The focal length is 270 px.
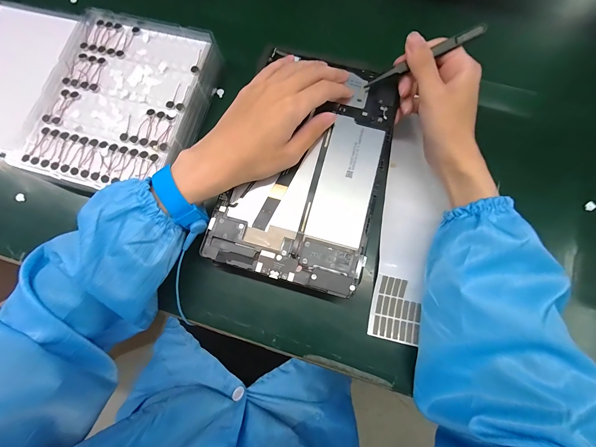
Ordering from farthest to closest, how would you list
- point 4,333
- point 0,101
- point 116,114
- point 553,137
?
point 0,101 > point 553,137 > point 116,114 > point 4,333

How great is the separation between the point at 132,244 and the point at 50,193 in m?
0.22

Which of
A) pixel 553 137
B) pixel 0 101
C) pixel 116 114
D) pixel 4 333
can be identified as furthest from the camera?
pixel 0 101

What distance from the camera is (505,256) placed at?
0.22 metres

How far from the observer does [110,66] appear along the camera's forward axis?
32.3 cm

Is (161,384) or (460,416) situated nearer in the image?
(460,416)

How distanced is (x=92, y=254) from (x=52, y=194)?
0.689 feet

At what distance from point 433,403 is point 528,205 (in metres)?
0.28

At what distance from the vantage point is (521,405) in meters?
0.21

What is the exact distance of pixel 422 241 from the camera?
30.5cm

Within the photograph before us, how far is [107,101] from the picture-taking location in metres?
0.31

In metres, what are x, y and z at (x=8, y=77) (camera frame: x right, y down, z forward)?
(-0.444, -0.224, 0.412)

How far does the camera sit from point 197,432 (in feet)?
1.05

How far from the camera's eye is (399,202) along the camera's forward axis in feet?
1.05

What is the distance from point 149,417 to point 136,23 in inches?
18.29

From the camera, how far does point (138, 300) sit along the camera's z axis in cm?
23.8

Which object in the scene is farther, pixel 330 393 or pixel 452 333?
pixel 330 393

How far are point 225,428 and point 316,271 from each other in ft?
0.82

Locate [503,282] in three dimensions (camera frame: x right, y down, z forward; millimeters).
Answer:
(173, 49, 226)

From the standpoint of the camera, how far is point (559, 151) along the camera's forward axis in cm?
34.6

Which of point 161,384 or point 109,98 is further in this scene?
point 161,384

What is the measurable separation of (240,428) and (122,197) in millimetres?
302

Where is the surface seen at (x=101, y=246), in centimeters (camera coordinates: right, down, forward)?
(-16.3, 1.9, 22.2)
